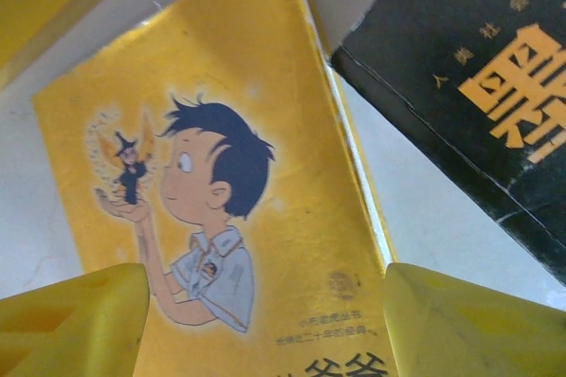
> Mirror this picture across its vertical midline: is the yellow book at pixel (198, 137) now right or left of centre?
Right.
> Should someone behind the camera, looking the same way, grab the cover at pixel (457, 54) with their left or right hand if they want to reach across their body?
Left.
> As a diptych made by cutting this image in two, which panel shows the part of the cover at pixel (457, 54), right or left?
Right.
